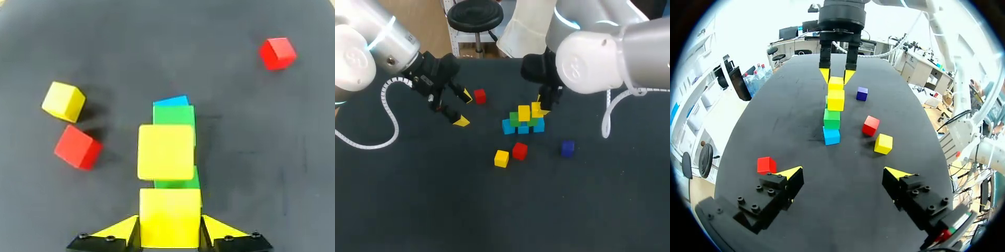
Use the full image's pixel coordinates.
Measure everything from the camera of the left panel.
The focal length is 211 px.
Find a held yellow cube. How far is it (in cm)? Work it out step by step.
Pixel: (170, 212)
Edges: (139, 218), (200, 218)
Span in the image = 200 - 139 = 61 px
Actual span ≈ 2.9 cm
Depth = focal length * actual span / span in the image = 211 * 2.9 / 61 = 10.0 cm
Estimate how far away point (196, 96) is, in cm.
21.7
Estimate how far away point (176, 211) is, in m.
0.095
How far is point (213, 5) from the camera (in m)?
0.246
